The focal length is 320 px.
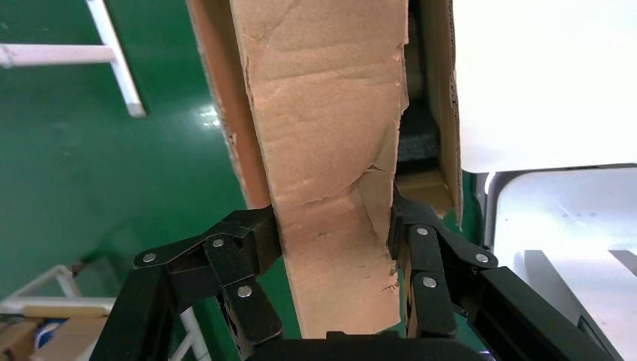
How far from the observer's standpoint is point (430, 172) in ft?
1.776

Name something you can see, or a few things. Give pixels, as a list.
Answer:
- small cardboard box (331, 113)
